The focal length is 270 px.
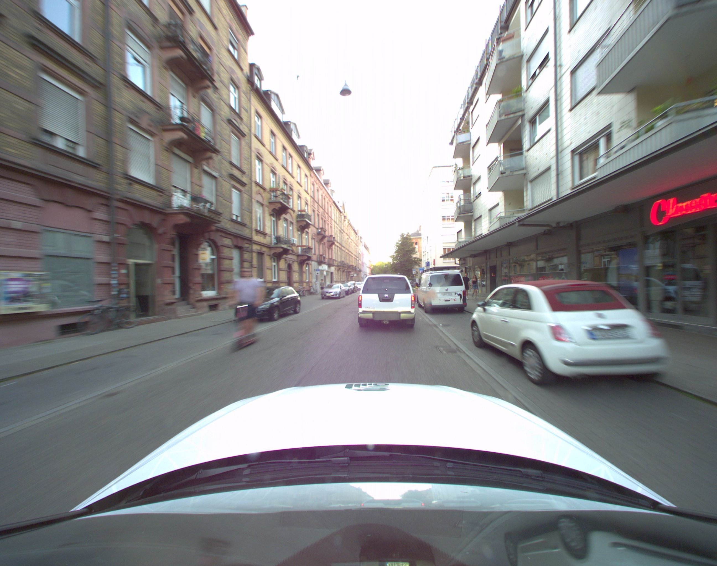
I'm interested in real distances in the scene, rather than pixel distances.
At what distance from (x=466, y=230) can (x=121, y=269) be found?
22316 millimetres

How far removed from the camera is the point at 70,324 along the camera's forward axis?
26.9 feet

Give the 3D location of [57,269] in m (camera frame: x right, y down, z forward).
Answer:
(-8.72, -0.35, 7.64)

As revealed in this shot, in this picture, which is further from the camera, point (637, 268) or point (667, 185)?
point (637, 268)

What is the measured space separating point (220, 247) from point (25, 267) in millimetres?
8164

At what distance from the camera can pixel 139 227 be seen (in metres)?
11.3

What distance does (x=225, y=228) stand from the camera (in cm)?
1560

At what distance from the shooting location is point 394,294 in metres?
7.85

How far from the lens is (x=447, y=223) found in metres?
39.2

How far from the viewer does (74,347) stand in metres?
6.43

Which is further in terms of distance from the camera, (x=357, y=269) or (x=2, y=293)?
(x=357, y=269)

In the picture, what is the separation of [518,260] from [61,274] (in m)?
20.7

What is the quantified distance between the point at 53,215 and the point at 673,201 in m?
16.3

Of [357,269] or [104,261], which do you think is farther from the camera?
[357,269]

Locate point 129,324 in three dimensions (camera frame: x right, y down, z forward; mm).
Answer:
(-8035, 1451, 9187)

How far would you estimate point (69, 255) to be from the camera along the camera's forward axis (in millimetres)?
7899

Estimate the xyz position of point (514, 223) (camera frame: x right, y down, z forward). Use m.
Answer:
(6.08, -2.31, 10.78)

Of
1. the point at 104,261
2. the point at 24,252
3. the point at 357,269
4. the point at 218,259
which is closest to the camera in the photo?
the point at 24,252

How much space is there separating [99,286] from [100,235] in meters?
1.63

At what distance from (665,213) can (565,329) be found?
605 centimetres

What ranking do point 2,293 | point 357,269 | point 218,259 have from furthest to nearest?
point 357,269
point 218,259
point 2,293

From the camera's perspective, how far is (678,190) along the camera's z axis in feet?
20.9

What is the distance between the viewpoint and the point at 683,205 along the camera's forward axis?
6250 millimetres
